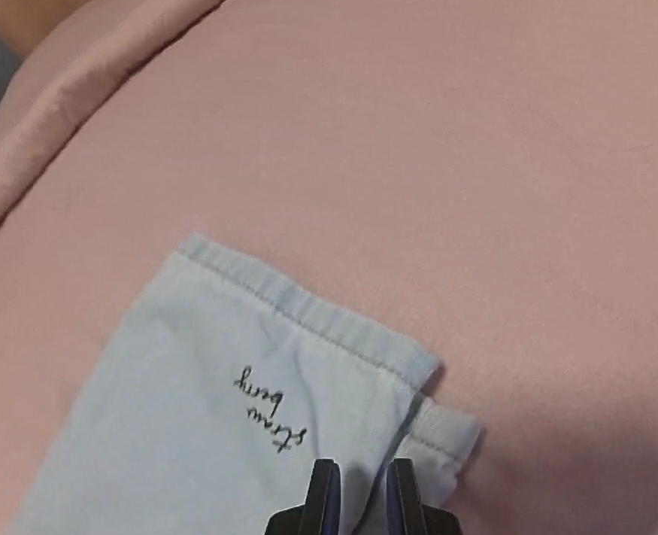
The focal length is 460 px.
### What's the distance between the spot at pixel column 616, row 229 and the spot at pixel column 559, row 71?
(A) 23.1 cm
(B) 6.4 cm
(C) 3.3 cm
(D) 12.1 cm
D

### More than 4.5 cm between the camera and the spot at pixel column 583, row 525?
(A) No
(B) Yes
B

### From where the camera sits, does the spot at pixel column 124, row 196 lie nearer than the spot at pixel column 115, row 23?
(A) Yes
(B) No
A

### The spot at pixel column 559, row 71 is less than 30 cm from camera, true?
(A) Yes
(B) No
A

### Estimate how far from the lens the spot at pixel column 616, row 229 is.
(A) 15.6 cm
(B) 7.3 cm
A

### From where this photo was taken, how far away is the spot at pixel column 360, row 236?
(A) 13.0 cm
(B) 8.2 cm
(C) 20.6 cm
C

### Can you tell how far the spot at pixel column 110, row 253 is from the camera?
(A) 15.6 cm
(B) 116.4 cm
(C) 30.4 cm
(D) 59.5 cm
C

